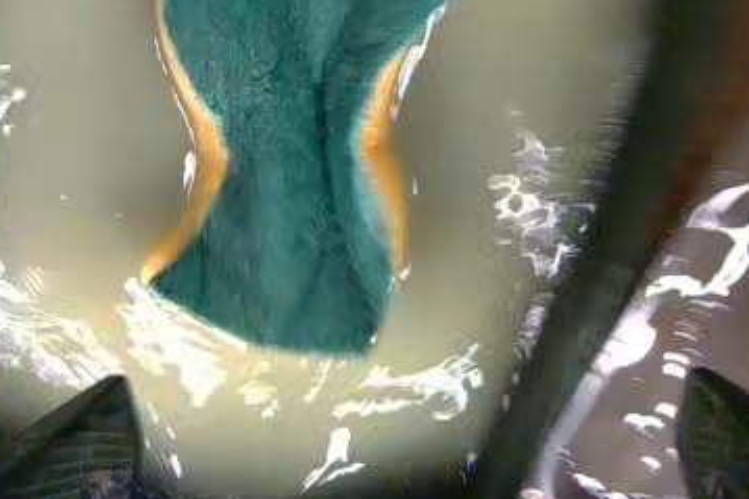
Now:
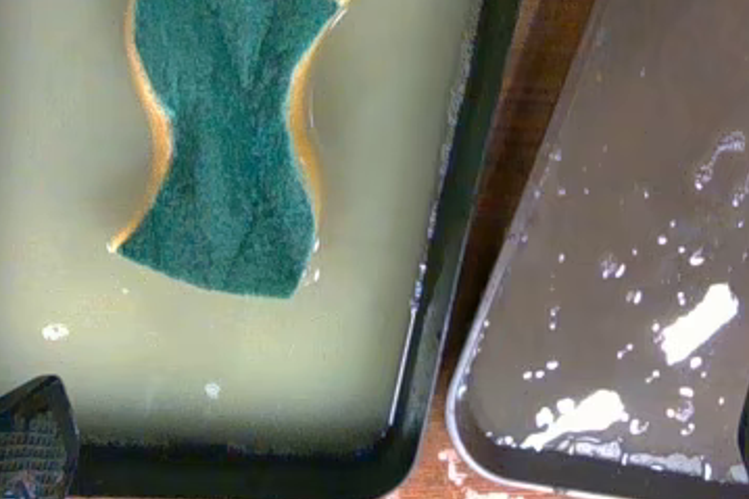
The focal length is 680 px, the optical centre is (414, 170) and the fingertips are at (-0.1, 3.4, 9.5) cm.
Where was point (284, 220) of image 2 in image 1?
[359, 259]
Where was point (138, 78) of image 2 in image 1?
[173, 67]
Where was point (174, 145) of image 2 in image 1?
[224, 158]
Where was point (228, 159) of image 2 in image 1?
[291, 184]
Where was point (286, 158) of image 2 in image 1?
[363, 189]
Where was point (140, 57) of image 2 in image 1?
[174, 43]
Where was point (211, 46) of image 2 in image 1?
[273, 30]
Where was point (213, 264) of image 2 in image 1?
[268, 315]
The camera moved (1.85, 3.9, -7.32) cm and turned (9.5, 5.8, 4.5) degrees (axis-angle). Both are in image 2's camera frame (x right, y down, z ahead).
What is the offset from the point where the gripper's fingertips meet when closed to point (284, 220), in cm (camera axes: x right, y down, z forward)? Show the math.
Same point in image 1: (359, 259)
Lens distortion: small
With the camera's turn undone = (359, 259) rotated by (-9.5, -5.8, -4.5) degrees = (298, 386)
Parallax in y = 386 − 220 = 166 px
Pixels from centre = 386 − 170 = 216 px
Depth = (focal length × move down − pixels from centre × move ahead) ÷ parallax = (680 × 3.9 − 216 × (-7.32)) ÷ 166 = (2652 − (-1581.12)) ÷ 166 = 4233.12 ÷ 166 = 25.5 cm
Right of the camera = (x − centre x) × depth ÷ focal length = (284 − 414) × 25.5 ÷ 680 = -4.9 cm
Down from the camera = (y − centre y) × depth ÷ focal length = (220 − 170) × 25.5 ÷ 680 = 1.9 cm
Offset = (right, down, depth) − fingertips = (-4.9, 1.9, 25.5) − (-0.1, 3.4, 9.5) = (-4.8, -1.5, 16.0) cm
Between the fingers? no
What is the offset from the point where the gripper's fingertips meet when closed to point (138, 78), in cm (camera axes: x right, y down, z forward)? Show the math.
Same point in image 1: (173, 67)
Lens distortion: small
With the camera's turn undone = (173, 67) rotated by (-9.5, -5.8, -4.5) degrees = (92, 201)
Parallax in y = 201 − 78 = 123 px
Pixels from centre = 201 − 170 = 31 px
Depth = (focal length × move down − pixels from centre × move ahead) ÷ parallax = (680 × 3.9 − 31 × (-7.32)) ÷ 123 = (2652 − (-226.92)) ÷ 123 = 2878.92 ÷ 123 = 23.4 cm
Right of the camera = (x − centre x) × depth ÷ focal length = (138 − 414) × 23.4 ÷ 680 = -9.5 cm
Down from the camera = (y − centre y) × depth ÷ focal length = (78 − 170) × 23.4 ÷ 680 = -3.2 cm
Offset = (right, down, depth) − fingertips = (-9.5, -3.2, 23.4) − (-0.1, 3.4, 9.5) = (-9.4, -6.6, 13.9) cm
Between the fingers? no
